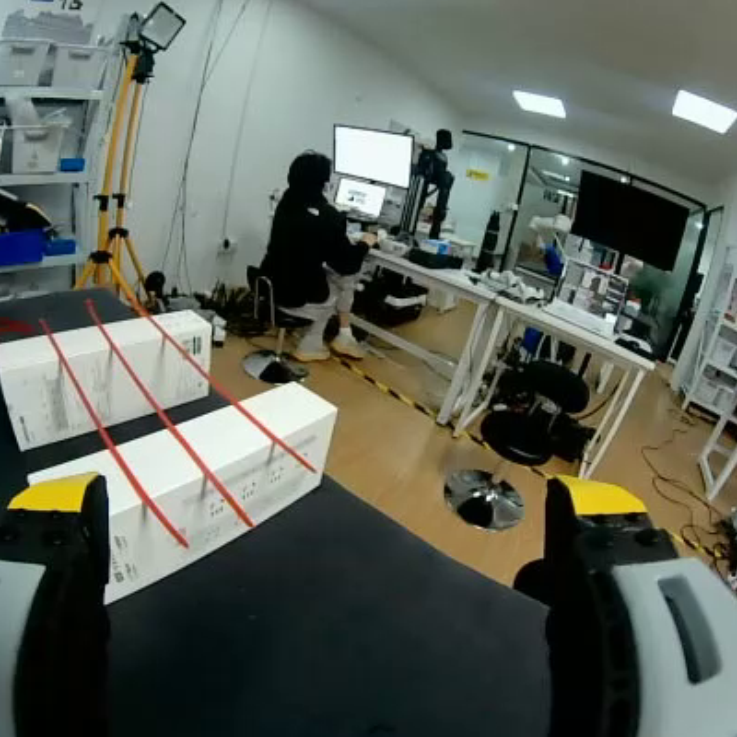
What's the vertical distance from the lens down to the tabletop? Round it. 32 cm
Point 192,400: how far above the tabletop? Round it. 0 cm
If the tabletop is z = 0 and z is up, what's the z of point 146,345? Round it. 10 cm
